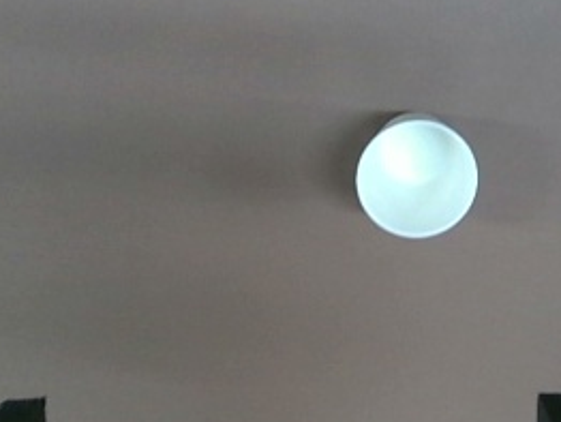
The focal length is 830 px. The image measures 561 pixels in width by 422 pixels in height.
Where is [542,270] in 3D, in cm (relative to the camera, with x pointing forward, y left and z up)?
(61.5, -19.6, -4.5)

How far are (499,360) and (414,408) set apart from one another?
77 mm

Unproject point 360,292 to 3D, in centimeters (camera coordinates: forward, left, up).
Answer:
(64.2, -6.2, -6.1)

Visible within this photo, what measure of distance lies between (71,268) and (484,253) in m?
0.319

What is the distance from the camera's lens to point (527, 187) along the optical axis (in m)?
0.598

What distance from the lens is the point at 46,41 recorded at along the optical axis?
616mm

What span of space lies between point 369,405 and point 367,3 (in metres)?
0.314

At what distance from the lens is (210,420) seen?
693 millimetres

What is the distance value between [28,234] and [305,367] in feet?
0.781

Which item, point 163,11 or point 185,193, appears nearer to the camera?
point 163,11

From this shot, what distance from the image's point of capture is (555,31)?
1.837 feet

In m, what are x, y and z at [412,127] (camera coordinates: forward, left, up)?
(0.571, -0.092, 0.058)

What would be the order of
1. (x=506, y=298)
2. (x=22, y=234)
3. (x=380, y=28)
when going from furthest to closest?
(x=22, y=234)
(x=506, y=298)
(x=380, y=28)

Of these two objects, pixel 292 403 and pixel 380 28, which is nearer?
pixel 380 28

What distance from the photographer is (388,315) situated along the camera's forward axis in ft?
2.114

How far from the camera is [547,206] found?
0.600 m

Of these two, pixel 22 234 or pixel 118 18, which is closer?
pixel 118 18

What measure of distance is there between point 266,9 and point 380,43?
0.279ft

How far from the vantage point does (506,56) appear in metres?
0.571

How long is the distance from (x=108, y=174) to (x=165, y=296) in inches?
4.15

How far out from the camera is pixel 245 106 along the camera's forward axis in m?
0.610

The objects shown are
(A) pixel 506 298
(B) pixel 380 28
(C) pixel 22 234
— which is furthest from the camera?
(C) pixel 22 234

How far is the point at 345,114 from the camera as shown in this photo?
1.972ft
